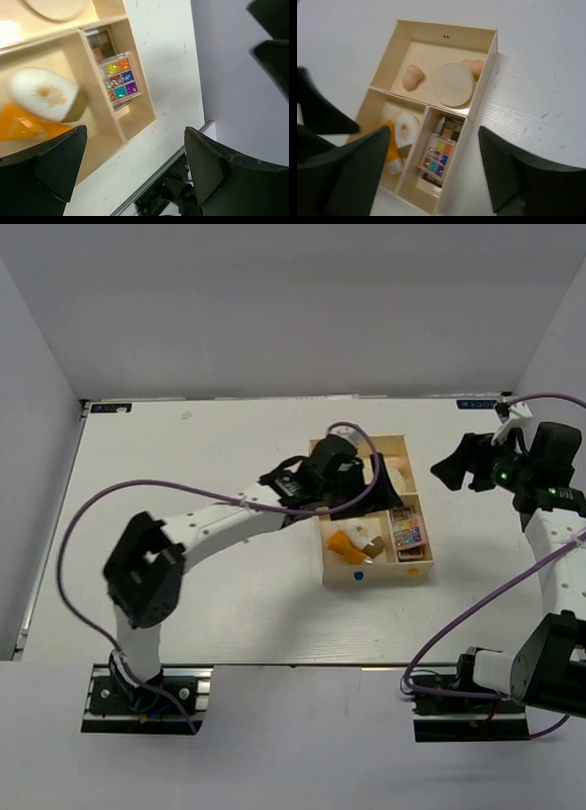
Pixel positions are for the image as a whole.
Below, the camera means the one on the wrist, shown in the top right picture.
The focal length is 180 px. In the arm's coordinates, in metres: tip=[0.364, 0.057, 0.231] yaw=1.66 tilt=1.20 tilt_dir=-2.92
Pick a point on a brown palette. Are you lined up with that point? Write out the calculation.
Brown palette: at (451, 127)
Going straight down, the gripper lands at: (473, 149)
Error right in the picture ≈ -0.037 m
Error up in the picture ≈ 0.042 m
Picture right, in the arm's axes = (cos(yaw), sin(yaw)) = (cos(1.66), sin(1.66)) = (-0.089, 0.996)
Picture up, in the arm's axes = (-sin(yaw), cos(yaw)) = (-0.996, -0.089)
Move = error right × picture right + error up × picture up = -0.037 × (-0.089, 0.996) + 0.042 × (-0.996, -0.089) = (-0.039, -0.041) m
Goal = tip + move = (0.364, 0.057) + (-0.039, -0.041) = (0.325, 0.016) m
Distance to move = √((-0.039)² + (-0.041)²) = 0.057 m
Lined up (within 0.02 m)? 0.057 ≥ 0.02, so no
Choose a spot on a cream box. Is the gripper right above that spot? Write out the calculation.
Cream box: at (492, 59)
Going straight down, the gripper lands at: (473, 149)
Error right in the picture ≈ 0.049 m
Error up in the picture ≈ 0.169 m
Picture right, in the arm's axes = (cos(yaw), sin(yaw)) = (cos(1.66), sin(1.66)) = (-0.089, 0.996)
Picture up, in the arm's axes = (-sin(yaw), cos(yaw)) = (-0.996, -0.089)
Move = error right × picture right + error up × picture up = 0.049 × (-0.089, 0.996) + 0.169 × (-0.996, -0.089) = (-0.173, 0.034) m
Goal = tip + move = (0.364, 0.057) + (-0.173, 0.034) = (0.191, 0.091) m
Distance to move = √((-0.173)² + 0.034²) = 0.176 m
Lined up (within 0.02 m)? 0.176 ≥ 0.02, so no
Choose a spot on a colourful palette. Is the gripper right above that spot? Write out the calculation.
Colourful palette: at (438, 156)
Going straight down, the gripper lands at: (473, 149)
Error right in the picture ≈ -0.056 m
Error up in the picture ≈ -0.015 m
Picture right, in the arm's axes = (cos(yaw), sin(yaw)) = (cos(1.66), sin(1.66)) = (-0.089, 0.996)
Picture up, in the arm's axes = (-sin(yaw), cos(yaw)) = (-0.996, -0.089)
Move = error right × picture right + error up × picture up = -0.056 × (-0.089, 0.996) + (-0.015) × (-0.996, -0.089) = (0.020, -0.054) m
Goal = tip + move = (0.364, 0.057) + (0.020, -0.054) = (0.384, 0.003) m
Distance to move = √(0.020² + (-0.054)²) = 0.058 m
Lined up (within 0.02 m)? 0.058 ≥ 0.02, so no
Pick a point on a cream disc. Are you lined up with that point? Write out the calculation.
Cream disc: at (454, 83)
Going straight down, the gripper lands at: (473, 149)
Error right in the picture ≈ -0.027 m
Error up in the picture ≈ 0.126 m
Picture right, in the arm's axes = (cos(yaw), sin(yaw)) = (cos(1.66), sin(1.66)) = (-0.089, 0.996)
Picture up, in the arm's axes = (-sin(yaw), cos(yaw)) = (-0.996, -0.089)
Move = error right × picture right + error up × picture up = -0.027 × (-0.089, 0.996) + 0.126 × (-0.996, -0.089) = (-0.123, -0.038) m
Goal = tip + move = (0.364, 0.057) + (-0.123, -0.038) = (0.241, 0.019) m
Distance to move = √((-0.123)² + (-0.038)²) = 0.129 m
Lined up (within 0.02 m)? 0.129 ≥ 0.02, so no
